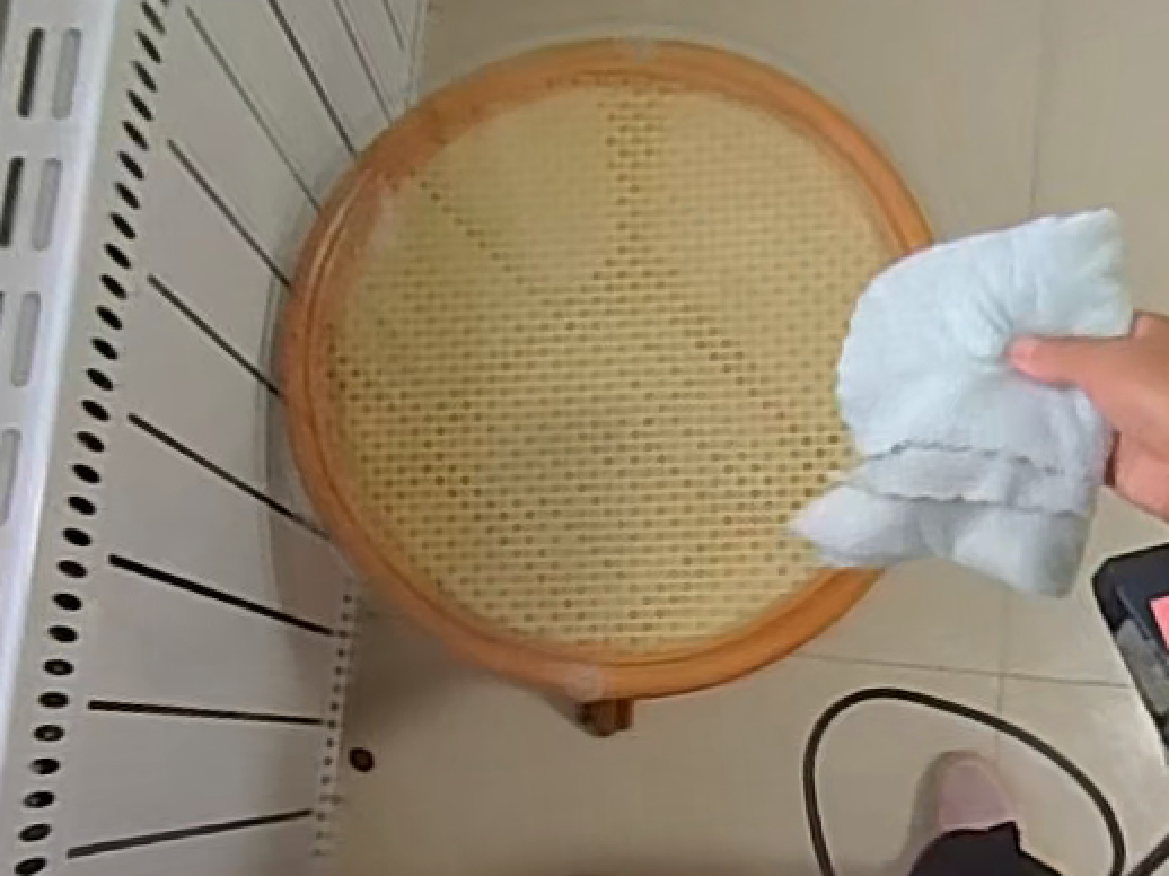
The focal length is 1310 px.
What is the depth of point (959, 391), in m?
0.577
